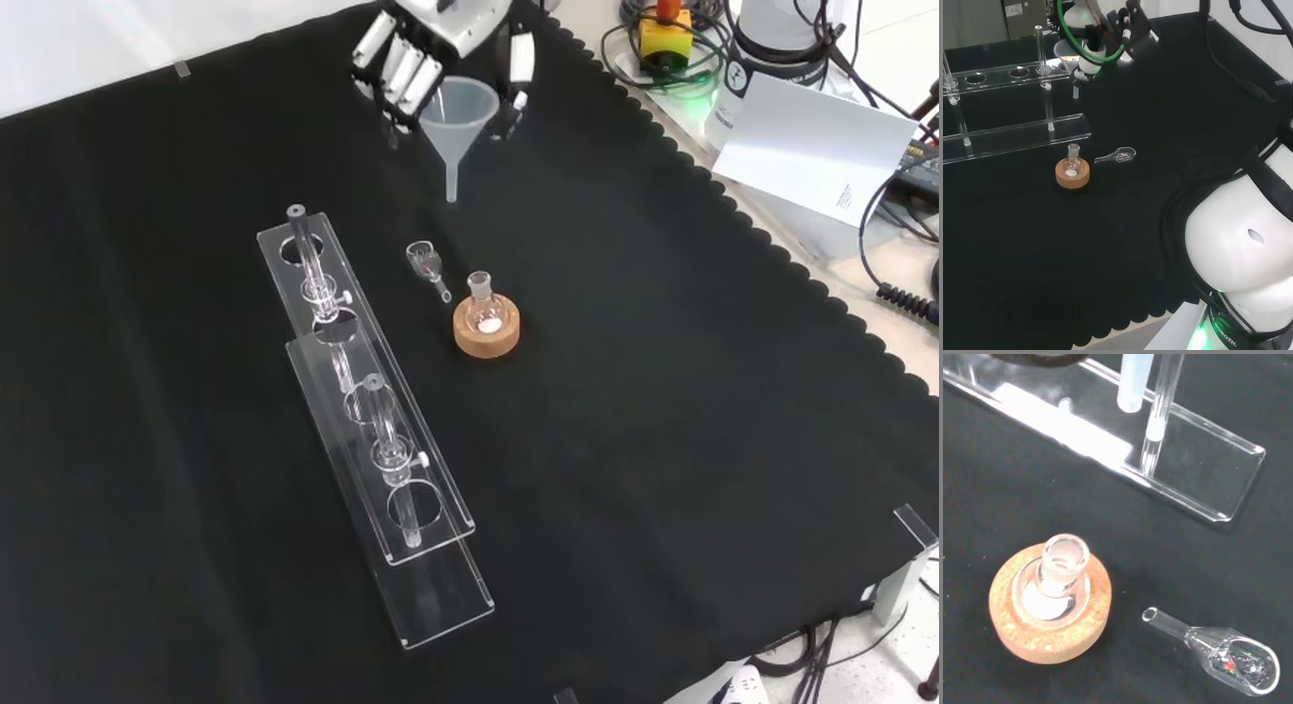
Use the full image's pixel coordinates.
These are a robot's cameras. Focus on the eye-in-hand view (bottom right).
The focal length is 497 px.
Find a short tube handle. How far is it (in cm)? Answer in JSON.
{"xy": [1167, 622], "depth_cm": 37.7}
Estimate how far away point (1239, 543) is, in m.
0.428
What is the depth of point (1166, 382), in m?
0.403
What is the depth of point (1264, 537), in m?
0.438
